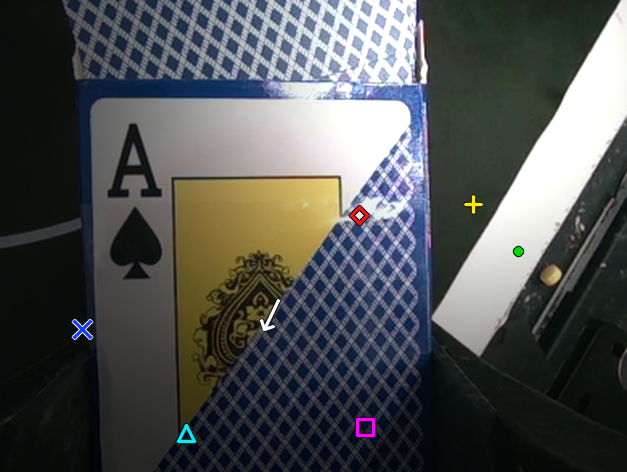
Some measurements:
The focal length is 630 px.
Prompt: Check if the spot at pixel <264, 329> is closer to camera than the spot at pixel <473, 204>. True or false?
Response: true

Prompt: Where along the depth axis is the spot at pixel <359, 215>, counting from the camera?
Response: Somewhere near 11 cm.

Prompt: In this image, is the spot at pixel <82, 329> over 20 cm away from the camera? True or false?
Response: true

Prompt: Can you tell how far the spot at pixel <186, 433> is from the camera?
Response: Somewhere near 11 cm.

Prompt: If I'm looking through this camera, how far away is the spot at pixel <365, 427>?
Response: The spot at pixel <365, 427> sits about 11 cm away.

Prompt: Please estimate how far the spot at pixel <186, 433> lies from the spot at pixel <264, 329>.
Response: 2 cm or so.

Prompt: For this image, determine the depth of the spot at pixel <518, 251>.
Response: Roughly 30 cm from the viewpoint.

